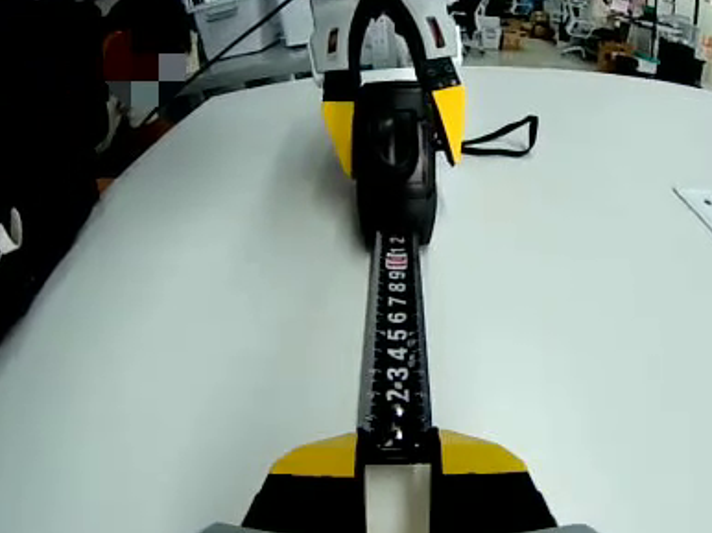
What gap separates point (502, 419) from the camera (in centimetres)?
13.7

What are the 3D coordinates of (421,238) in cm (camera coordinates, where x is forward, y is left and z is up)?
(21.6, -3.6, 1.5)

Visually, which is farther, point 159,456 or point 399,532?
point 159,456

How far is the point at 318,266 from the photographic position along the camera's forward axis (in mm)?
224

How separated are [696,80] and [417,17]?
5171 millimetres

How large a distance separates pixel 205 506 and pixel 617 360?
185 millimetres

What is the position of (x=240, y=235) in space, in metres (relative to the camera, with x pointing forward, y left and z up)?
(0.260, 0.080, 0.021)

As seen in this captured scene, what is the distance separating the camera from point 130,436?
0.148 meters

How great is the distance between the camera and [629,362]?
14.2cm

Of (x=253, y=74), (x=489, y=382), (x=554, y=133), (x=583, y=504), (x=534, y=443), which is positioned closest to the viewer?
(x=583, y=504)

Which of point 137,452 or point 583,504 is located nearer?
point 583,504

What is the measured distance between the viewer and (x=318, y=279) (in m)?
0.215

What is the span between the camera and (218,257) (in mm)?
243

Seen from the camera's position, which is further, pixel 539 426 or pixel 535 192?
pixel 535 192

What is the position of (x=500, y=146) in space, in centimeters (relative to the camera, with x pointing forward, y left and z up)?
(32.0, -12.8, 10.8)

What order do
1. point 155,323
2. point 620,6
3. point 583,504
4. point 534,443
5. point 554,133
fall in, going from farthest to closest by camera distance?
1. point 620,6
2. point 554,133
3. point 155,323
4. point 534,443
5. point 583,504

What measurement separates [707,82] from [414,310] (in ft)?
19.003

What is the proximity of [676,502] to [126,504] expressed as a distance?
0.720 feet

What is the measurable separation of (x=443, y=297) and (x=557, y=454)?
0.096 m

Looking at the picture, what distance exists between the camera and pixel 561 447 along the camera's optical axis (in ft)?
0.402

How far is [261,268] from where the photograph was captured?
9.05 inches

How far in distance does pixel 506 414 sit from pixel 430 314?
6.3 cm

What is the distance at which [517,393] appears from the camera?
0.475 feet
